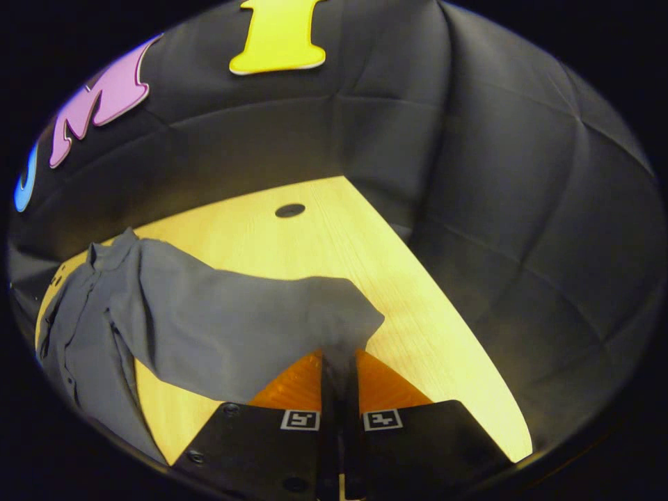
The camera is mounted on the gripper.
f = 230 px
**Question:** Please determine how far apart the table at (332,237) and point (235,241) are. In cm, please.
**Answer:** 14.5

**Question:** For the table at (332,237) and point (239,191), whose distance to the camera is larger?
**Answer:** point (239,191)

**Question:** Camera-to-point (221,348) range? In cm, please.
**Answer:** 16.0

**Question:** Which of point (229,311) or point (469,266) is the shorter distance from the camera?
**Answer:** point (229,311)

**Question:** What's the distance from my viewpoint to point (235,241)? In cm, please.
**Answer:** 30.7

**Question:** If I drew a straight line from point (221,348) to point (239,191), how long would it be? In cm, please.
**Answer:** 39.5

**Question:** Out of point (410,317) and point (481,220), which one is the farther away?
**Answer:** point (481,220)

